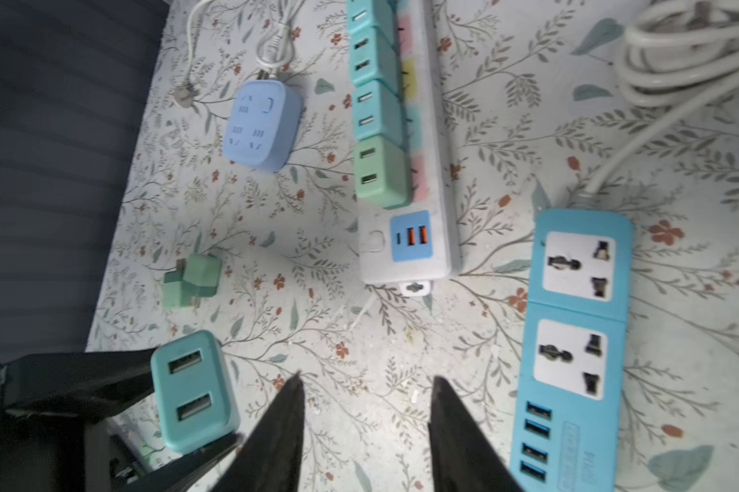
### After rotating the image 180 degrees, would the white power strip near (413, 273) be shown lower than the light-blue square socket block near (194, 396)?
1. no
2. yes
2.

### Suppose a coordinate system puts the white power strip near (413, 273) at a lower x than the light-blue square socket block near (194, 396). Toward which image side, right or left, does x increase?
1. right
2. left
2.

### If the white power strip near (413, 273) is towed to the left on screen, is it being pulled toward the light-blue square socket block near (194, 396)?
1. yes
2. no
1.

### If paint floods the photo upward from the bottom, does the light-blue square socket block near (194, 396) stay clear of it longer than the white power strip near (413, 273)?
1. no
2. yes
1.

